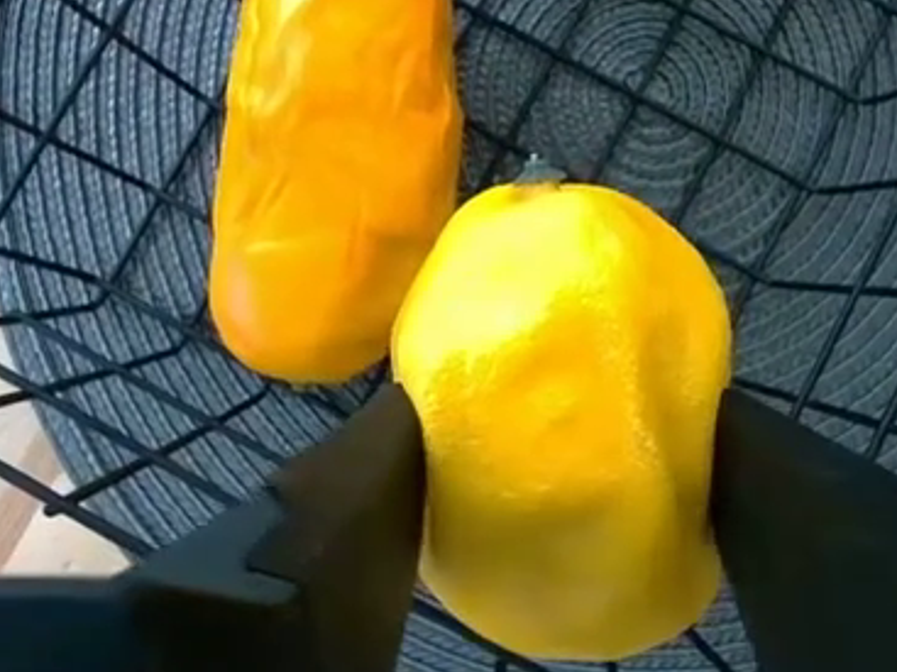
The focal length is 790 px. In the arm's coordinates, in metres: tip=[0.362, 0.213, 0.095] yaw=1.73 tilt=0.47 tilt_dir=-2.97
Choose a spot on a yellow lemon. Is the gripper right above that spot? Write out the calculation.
Yellow lemon: at (563, 453)
Spot straight below the gripper: (579, 426)
Gap right in the image: about -0.003 m
Gap up in the image: about -0.002 m
Image right, in the arm's axes = (cos(yaw), sin(yaw)) = (cos(1.73), sin(1.73)) = (-0.159, 0.987)
Image up, in the arm's axes = (-sin(yaw), cos(yaw)) = (-0.987, -0.159)
Move = gap right * image right + gap up * image up = -0.003 * (-0.159, 0.987) + (-0.002) * (-0.987, -0.159) = (0.002, -0.003) m
Goal = tip + move = (0.362, 0.213) + (0.002, -0.003) = (0.364, 0.210) m
Length of the move = sqrt(0.002^2 + (-0.003)^2) = 0.004 m
Lined up (within 0.02 m)? 0.004 < 0.02, so yes
